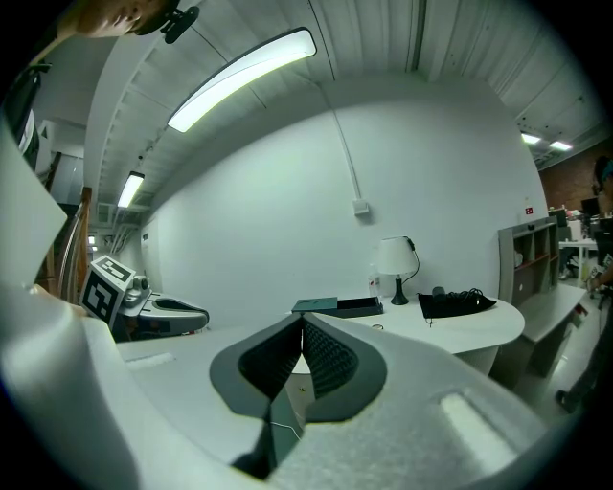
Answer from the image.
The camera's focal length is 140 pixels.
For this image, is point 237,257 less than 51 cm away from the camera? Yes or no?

no

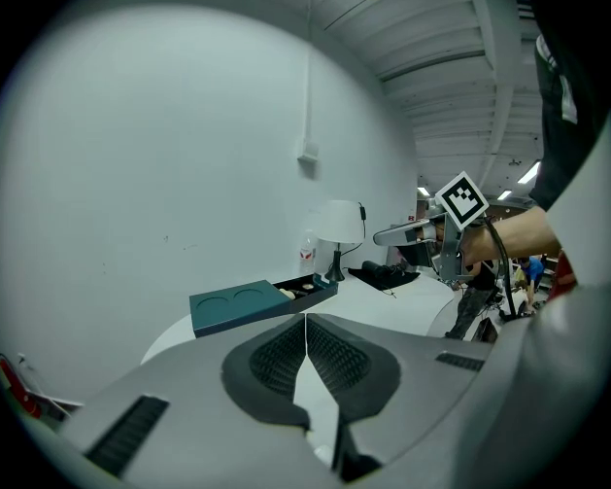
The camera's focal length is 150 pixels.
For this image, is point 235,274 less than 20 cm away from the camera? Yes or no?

no

